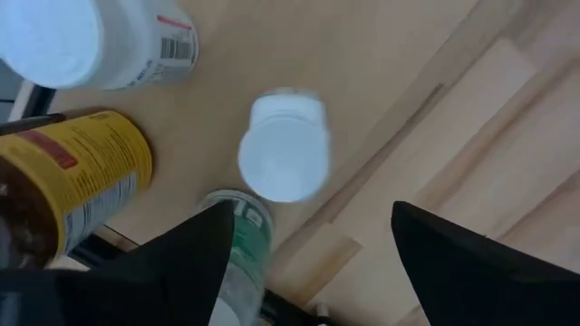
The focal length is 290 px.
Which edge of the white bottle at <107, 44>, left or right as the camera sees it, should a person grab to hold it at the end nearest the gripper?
right
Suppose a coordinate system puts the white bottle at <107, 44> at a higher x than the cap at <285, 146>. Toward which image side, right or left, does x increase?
left
